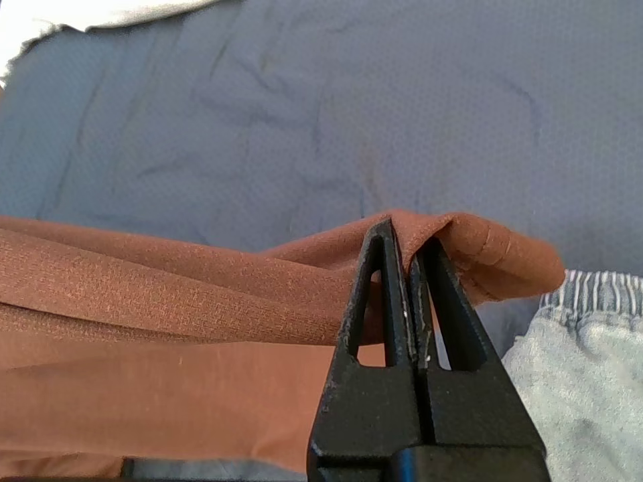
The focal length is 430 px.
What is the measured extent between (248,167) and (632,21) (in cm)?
35.2

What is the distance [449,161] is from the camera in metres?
0.34

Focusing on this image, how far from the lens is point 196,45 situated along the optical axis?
467 mm

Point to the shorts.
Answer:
(487, 248)

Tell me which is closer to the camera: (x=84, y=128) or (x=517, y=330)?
(x=517, y=330)

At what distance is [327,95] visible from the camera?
15.63 inches

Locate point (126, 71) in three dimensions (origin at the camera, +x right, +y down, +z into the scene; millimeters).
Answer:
(-209, -183, 486)

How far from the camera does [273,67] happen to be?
0.43 m

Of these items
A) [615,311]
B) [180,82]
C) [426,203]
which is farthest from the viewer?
[180,82]

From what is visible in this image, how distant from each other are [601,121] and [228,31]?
0.37 meters

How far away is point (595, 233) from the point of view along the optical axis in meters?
0.29

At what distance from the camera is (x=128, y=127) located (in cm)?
45.9

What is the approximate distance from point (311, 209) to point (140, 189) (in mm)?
176

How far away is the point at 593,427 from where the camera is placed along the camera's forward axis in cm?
21.1

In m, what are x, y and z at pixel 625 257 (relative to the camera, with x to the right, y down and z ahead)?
(0.213, 0.011, 0.281)

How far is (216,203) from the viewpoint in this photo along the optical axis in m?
0.40

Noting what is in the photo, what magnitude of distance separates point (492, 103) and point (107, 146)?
0.38 metres
